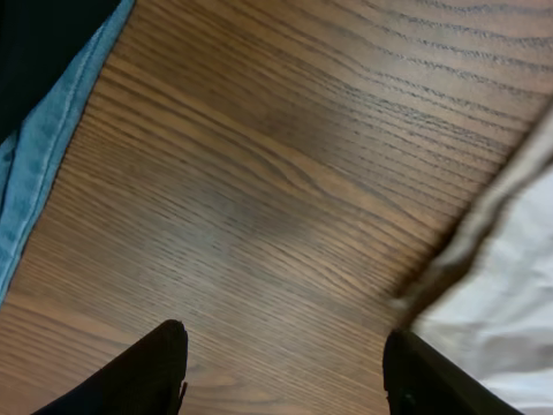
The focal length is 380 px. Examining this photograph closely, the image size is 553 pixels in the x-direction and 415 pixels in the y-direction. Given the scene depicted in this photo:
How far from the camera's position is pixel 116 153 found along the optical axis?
0.203 m

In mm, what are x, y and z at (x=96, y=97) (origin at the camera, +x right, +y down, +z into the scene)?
(-91, -56, 192)

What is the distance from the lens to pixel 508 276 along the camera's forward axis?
21.2cm

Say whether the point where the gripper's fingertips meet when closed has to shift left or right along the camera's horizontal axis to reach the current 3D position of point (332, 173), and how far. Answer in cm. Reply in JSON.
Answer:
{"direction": "right", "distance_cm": 2.8}

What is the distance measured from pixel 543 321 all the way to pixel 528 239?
6.0 centimetres

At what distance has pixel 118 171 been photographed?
206 mm

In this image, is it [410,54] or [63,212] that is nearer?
[410,54]

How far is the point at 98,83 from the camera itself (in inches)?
7.46

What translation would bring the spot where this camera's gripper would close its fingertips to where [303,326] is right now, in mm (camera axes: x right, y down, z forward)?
(15, 42, 142)

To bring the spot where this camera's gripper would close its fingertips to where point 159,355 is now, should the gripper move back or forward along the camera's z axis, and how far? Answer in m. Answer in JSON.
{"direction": "back", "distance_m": 0.018}

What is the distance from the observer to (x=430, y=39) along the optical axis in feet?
0.557

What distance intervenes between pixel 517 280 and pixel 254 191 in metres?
0.162

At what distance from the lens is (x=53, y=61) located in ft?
0.581

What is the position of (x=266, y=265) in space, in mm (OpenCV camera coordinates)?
(-6, 34, 222)

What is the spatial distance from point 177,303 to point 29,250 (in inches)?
3.74

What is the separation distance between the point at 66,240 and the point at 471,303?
247 mm

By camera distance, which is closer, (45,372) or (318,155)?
(318,155)

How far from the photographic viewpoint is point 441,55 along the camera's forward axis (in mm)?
172

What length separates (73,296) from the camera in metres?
0.242

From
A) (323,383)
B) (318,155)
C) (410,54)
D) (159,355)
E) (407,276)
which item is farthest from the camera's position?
(323,383)

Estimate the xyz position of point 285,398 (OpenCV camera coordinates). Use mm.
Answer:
(6, 135, 262)

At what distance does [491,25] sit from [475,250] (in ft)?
0.381

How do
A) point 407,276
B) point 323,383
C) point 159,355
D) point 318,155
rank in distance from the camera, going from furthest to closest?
point 323,383 → point 407,276 → point 318,155 → point 159,355

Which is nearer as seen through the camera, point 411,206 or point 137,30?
point 137,30

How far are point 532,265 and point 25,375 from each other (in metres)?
0.345

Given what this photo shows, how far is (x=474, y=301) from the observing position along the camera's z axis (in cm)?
22.1

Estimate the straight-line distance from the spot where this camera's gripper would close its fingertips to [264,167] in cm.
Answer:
11.8
